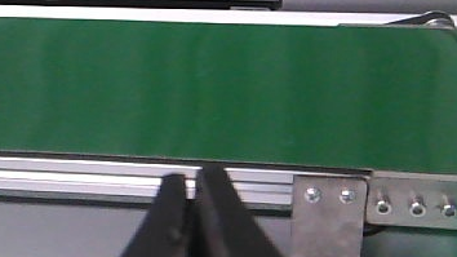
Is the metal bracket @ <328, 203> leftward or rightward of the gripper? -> Pretty sure it's right.
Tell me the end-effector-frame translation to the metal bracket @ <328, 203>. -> Move 6.1cm right, 9.7cm down and 14.5cm forward.
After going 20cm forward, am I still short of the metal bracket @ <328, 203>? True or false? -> false
